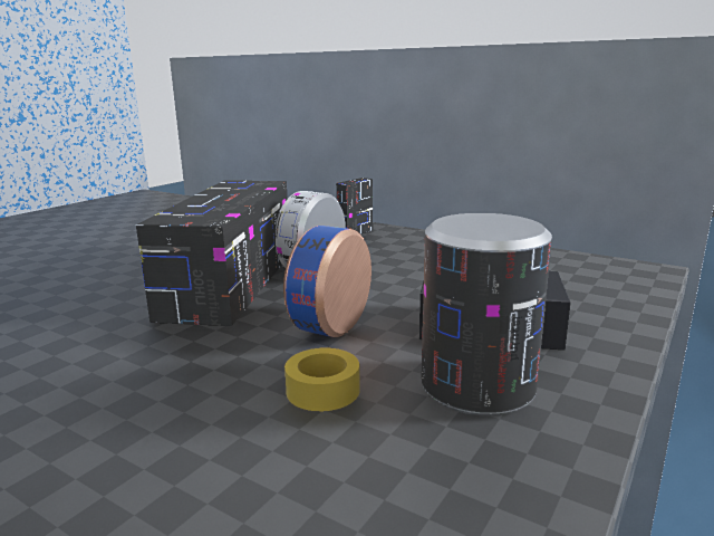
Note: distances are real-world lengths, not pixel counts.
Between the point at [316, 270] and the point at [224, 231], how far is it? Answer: 4 in
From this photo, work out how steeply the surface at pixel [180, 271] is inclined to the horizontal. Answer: 90 deg
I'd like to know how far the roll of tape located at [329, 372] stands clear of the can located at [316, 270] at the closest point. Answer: 1 in
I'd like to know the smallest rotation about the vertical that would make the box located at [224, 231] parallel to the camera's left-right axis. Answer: 82 deg
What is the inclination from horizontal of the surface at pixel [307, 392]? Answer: 90 deg
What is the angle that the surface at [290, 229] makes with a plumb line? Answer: 20 deg
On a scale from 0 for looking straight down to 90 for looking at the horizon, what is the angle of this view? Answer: 71 deg
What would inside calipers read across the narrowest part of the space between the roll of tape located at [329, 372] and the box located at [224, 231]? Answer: 4 in
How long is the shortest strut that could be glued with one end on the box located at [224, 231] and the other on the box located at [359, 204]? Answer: 4 in
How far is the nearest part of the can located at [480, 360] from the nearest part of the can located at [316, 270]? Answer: 3 in
